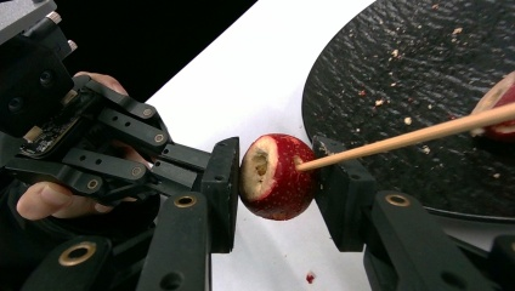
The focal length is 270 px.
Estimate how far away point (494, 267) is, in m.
0.055
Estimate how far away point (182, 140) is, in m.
0.337
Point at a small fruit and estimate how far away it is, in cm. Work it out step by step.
Position in the image: (276, 176)
Edges: (277, 133), (277, 220)
Apparent size = 220 - 133 = 87 px
Actual size ≈ 2.9 cm
Depth = focal length · actual size / apparent size = 270 · 2.9 / 87 = 9.0 cm
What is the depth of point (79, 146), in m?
0.149
